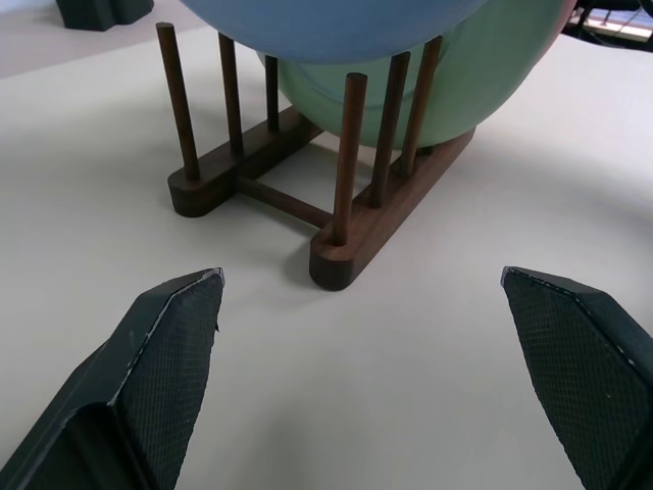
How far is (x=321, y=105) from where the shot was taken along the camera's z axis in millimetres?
256

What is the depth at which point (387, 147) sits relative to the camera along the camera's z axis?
19.5 centimetres

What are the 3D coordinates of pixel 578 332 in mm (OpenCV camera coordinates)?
(45, 16, 72)

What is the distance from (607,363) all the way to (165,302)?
75 mm

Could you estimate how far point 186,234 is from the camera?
0.719 feet

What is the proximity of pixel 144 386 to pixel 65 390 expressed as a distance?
0.040 feet

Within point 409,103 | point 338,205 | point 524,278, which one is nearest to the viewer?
point 524,278

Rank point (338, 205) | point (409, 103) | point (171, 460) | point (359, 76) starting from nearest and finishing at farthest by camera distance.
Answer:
1. point (171, 460)
2. point (359, 76)
3. point (338, 205)
4. point (409, 103)

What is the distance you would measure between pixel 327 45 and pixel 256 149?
12.1 cm

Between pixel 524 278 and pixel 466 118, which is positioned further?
pixel 466 118

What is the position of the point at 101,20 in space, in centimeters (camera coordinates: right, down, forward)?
(-26.2, -26.1, 46.5)

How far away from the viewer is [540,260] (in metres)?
0.22

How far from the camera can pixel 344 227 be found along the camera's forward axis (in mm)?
186

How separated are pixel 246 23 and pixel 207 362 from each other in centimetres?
12.2

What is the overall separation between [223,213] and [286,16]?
122 millimetres

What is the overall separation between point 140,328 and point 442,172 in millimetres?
248

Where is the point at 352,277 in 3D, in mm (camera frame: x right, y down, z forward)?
(12, 15, 195)

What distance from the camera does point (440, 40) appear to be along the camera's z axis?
0.19 metres

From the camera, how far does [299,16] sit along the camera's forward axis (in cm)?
13.9

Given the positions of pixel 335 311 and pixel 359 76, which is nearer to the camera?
pixel 359 76

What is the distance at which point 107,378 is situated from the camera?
0.06 m

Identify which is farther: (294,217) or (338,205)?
(294,217)

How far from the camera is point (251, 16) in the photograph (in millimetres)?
144
